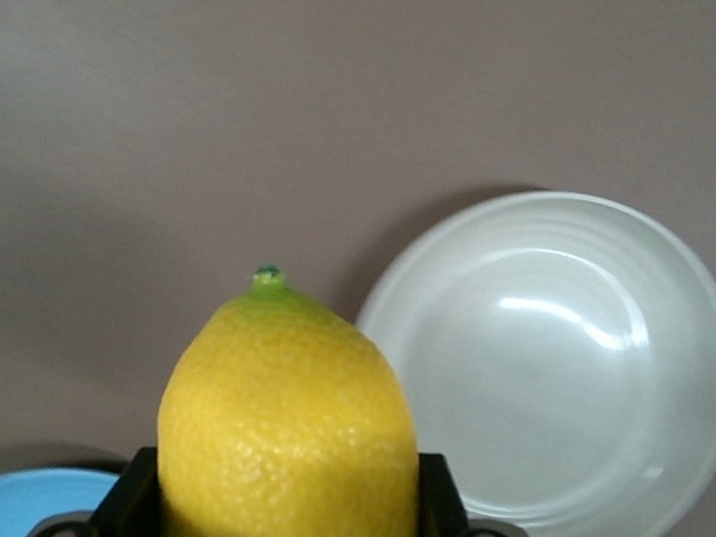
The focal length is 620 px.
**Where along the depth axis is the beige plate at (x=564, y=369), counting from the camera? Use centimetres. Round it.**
It's 32 centimetres away.

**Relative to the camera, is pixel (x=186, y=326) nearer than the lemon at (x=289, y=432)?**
No.

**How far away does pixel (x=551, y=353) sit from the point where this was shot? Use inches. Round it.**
That's 13 inches.

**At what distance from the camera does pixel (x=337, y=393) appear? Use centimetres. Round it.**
Approximately 14 centimetres.

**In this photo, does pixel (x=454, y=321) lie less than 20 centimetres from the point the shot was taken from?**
No.

